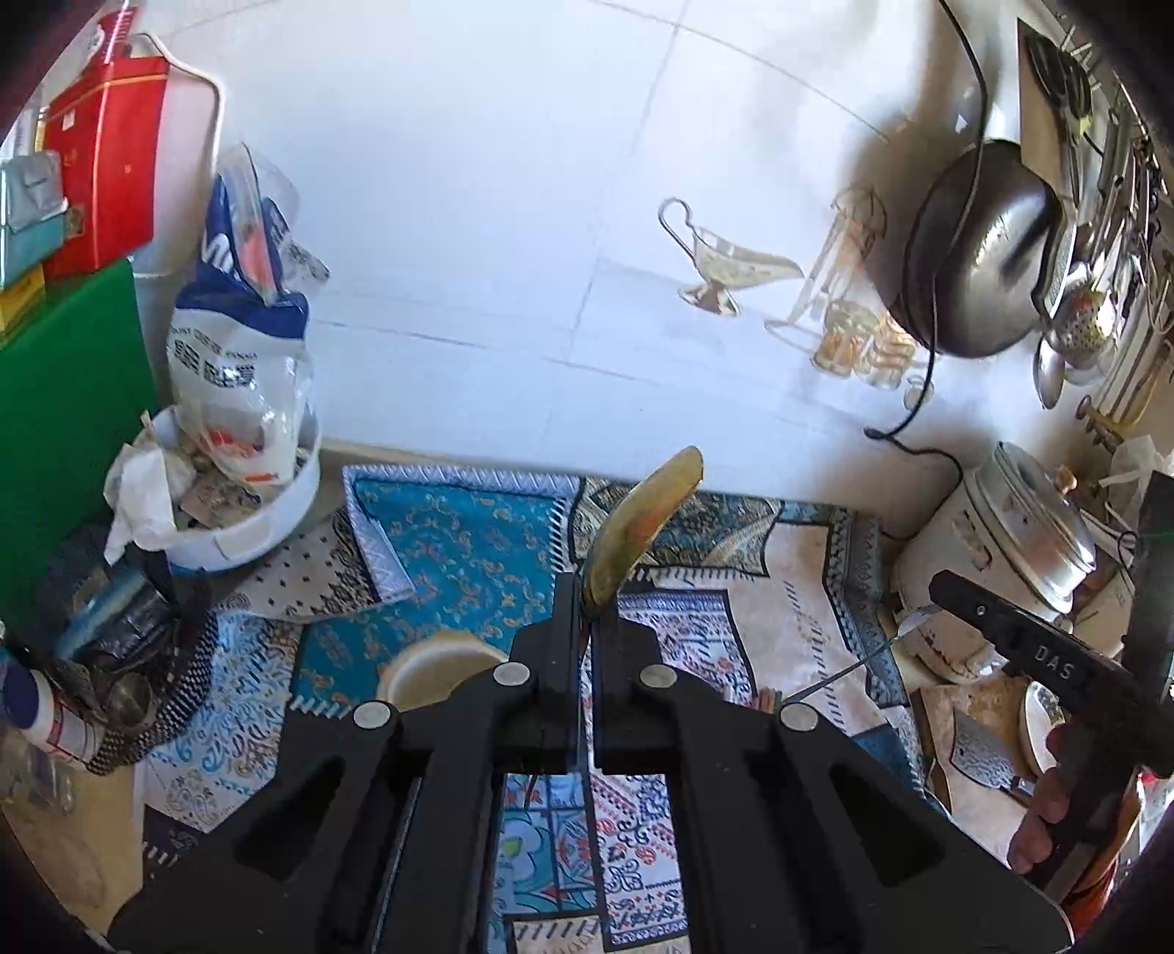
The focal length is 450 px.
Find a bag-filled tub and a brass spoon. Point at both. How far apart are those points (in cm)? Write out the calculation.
Bag-filled tub: pixel (243, 500), depth ~ 27.8 cm
Brass spoon: pixel (646, 525), depth ~ 10.1 cm
Difference across the image ~ 28.4 cm
Depth difference = 27.8 - 10.1 = 17.7 cm
Distance = sqrt(difference across the image**2 + depth difference**2) = sqrt(28.4**2 + 17.7**2) = 33.5 cm
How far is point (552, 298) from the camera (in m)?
0.332
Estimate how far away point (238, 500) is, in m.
0.276
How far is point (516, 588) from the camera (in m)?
0.395
